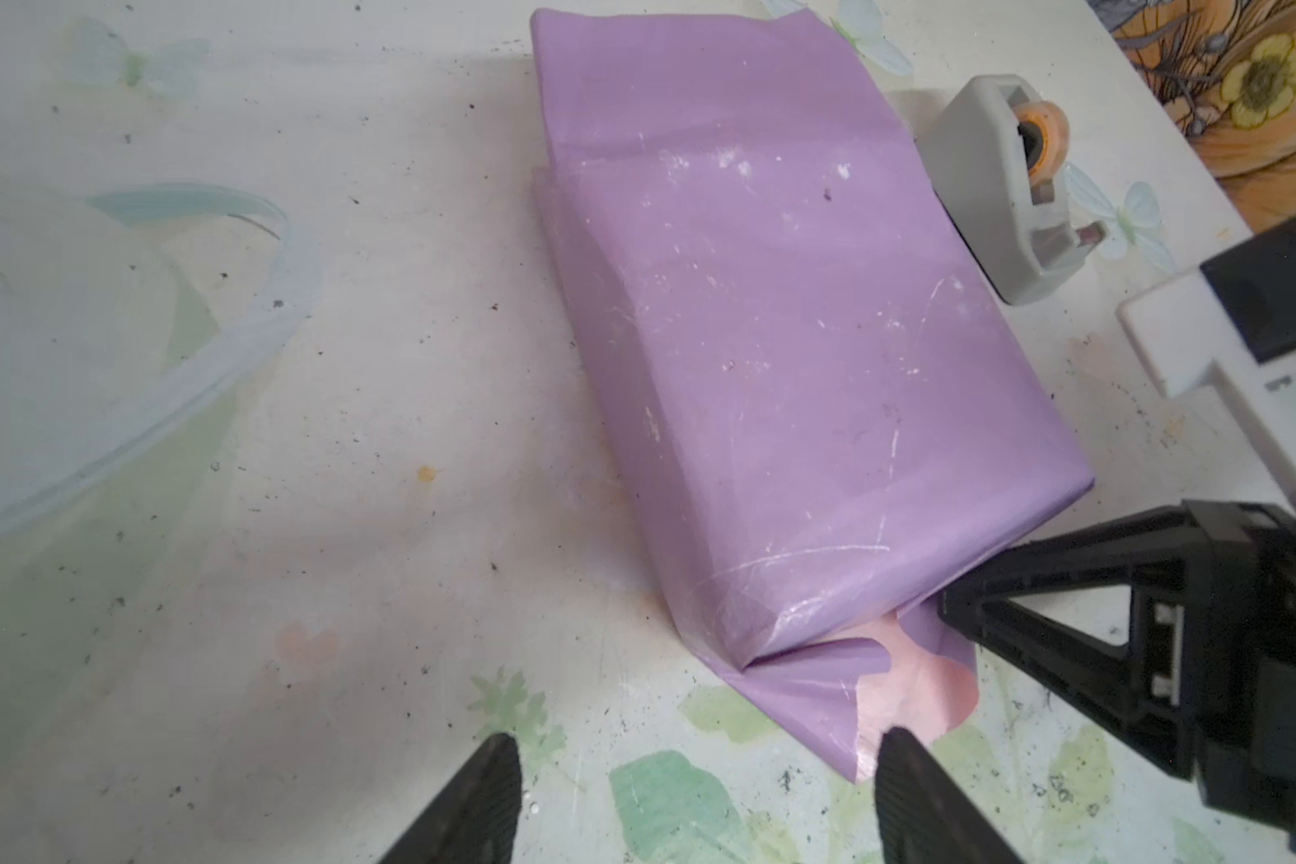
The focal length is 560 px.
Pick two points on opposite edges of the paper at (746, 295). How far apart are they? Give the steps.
Physical span ≈ 28.6 cm
Edges: (594, 17), (972, 710)
Apparent span = √((972 - 594)² + (710 - 17)²) = 789 px
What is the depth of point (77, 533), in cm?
16.0
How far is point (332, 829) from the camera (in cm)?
15.5
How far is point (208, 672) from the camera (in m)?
0.16
